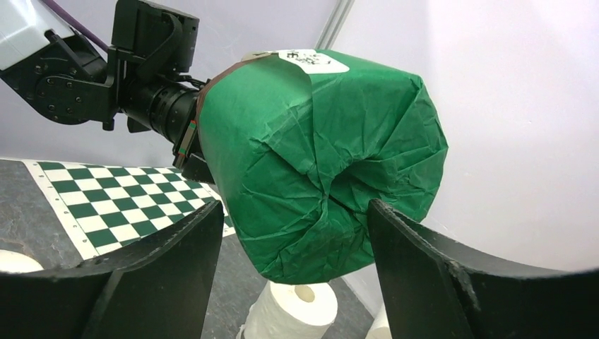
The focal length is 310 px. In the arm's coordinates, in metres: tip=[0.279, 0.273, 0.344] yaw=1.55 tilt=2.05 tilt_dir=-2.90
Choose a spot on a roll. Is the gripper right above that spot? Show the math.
Roll: pixel (318, 155)
Going straight down, the gripper lands at: (295, 205)
Gap right in the picture ≈ -0.007 m (measured parallel to the ground, though from here the point appears right of the landing spot)
Gap up in the picture ≈ -0.020 m (measured parallel to the ground, though from here the point appears above the landing spot)
Picture right, in the arm's axes = (cos(yaw), sin(yaw)) = (cos(1.55), sin(1.55)) = (0.021, 1.000)
Picture up, in the arm's axes = (-sin(yaw), cos(yaw)) = (-1.000, 0.021)
Move = gap right · picture right + gap up · picture up = -0.007 · (0.021, 1.000) + (-0.020) · (-1.000, 0.021) = (0.020, -0.007) m
New position = tip + move = (0.279, 0.273) + (0.020, -0.007) = (0.299, 0.266) m
Distance to move = √(0.020² + (-0.007)²) = 0.021 m
Lined up (within 0.02 m)? 0.021 ≥ 0.02, so no
